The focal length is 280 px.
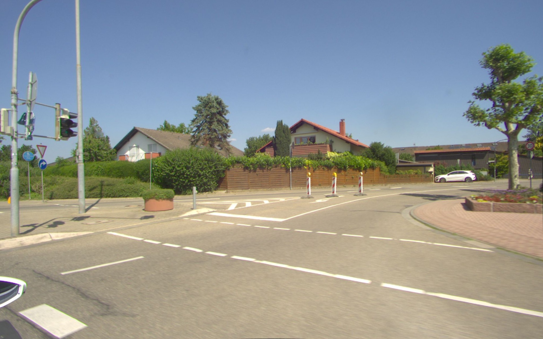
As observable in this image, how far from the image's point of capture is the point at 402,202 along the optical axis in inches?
599

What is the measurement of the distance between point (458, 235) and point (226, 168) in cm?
1681

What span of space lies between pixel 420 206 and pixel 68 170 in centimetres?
3488

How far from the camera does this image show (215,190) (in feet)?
71.3

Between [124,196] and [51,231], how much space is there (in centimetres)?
1248

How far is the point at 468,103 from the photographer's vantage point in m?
15.6

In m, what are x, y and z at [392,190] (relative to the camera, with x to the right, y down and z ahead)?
(10.40, 1.30, 23.94)

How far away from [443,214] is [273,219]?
20.8 feet

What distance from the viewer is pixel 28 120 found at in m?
6.94

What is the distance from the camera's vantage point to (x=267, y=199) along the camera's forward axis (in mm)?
16544

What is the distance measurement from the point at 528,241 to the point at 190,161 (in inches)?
714

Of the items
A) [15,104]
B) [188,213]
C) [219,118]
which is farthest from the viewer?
[219,118]

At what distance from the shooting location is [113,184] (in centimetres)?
1944

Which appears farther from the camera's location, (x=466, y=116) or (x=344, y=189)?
(x=344, y=189)

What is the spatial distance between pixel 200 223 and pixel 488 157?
47.5 meters

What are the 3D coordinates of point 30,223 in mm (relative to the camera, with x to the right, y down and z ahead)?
(-7936, 1525, 9123)

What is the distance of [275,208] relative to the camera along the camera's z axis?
12824mm

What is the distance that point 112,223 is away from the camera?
8.86m

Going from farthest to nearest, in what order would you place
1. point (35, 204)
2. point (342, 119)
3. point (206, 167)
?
1. point (342, 119)
2. point (206, 167)
3. point (35, 204)

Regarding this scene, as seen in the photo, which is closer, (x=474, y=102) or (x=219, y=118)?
(x=474, y=102)

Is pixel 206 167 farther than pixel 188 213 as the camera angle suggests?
Yes

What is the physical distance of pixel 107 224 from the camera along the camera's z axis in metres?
8.80

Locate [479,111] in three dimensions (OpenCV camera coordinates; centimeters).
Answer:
(1133, -332, 1517)
